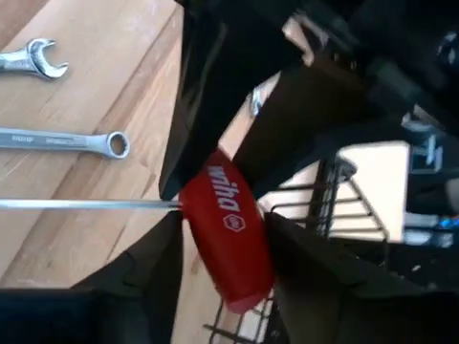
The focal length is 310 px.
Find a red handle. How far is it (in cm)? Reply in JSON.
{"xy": [215, 196], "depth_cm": 10.6}
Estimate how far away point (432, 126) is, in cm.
9.8
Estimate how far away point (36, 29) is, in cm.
18.3
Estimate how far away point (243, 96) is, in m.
0.090
